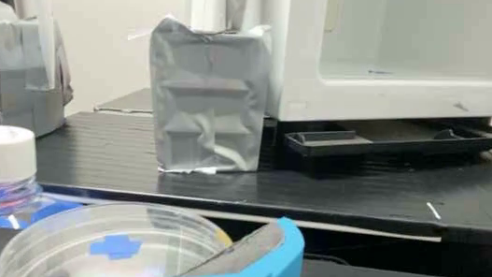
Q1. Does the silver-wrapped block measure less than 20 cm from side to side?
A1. yes

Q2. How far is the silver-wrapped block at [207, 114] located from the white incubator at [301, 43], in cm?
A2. approx 9.6 cm

